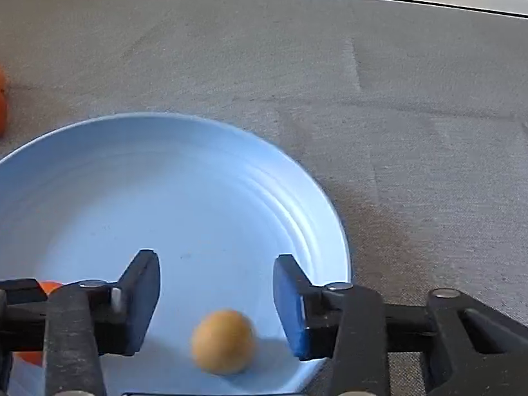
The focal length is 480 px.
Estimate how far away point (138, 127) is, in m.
0.28
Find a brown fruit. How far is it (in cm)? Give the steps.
Pixel: (223, 344)
Edges: (190, 342), (255, 342)
Size in pixels = 255 - 190 = 65 px
Actual size ≈ 2.6 cm
Depth = focal length * actual size / size in pixels = 480 * 2.6 / 65 = 19.2 cm
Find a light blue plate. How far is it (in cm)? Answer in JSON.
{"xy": [198, 190], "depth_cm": 26.8}
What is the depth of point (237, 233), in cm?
24.8
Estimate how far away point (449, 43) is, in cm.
41.8
